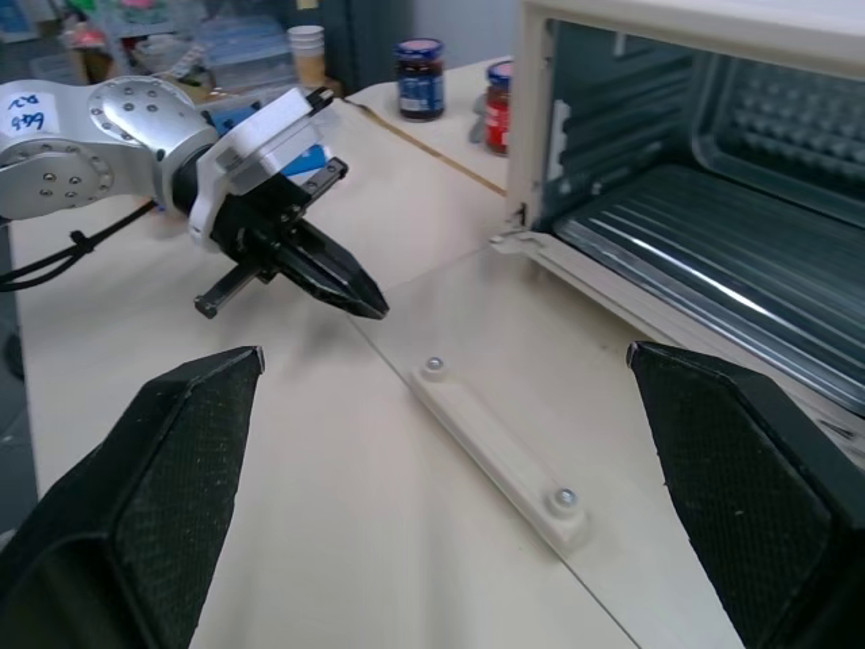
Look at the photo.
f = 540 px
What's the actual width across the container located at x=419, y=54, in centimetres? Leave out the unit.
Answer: 5.1
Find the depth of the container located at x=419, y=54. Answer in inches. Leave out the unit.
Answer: 23.1
